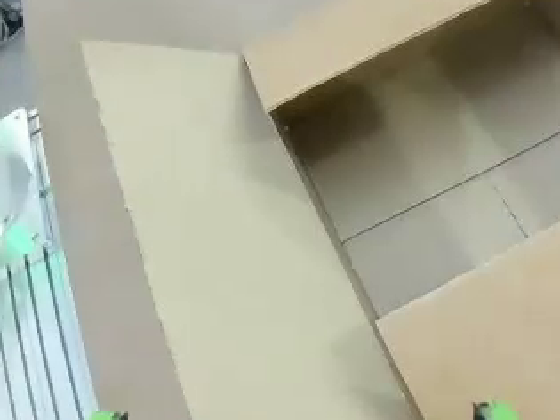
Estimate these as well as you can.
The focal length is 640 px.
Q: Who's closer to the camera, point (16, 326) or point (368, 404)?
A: Of point (16, 326) and point (368, 404), nearest the camera position is point (368, 404).
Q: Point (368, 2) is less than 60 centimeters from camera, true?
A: Yes.
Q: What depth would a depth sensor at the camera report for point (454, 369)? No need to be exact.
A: As far as I can tell, point (454, 369) is 29 centimeters from the camera.
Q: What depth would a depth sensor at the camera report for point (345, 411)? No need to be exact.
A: The camera is separated from point (345, 411) by 30 centimeters.
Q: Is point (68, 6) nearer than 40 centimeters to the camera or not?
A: No.
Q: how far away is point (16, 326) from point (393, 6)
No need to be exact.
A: A straight line from point (393, 6) to point (16, 326) would be 57 centimeters long.
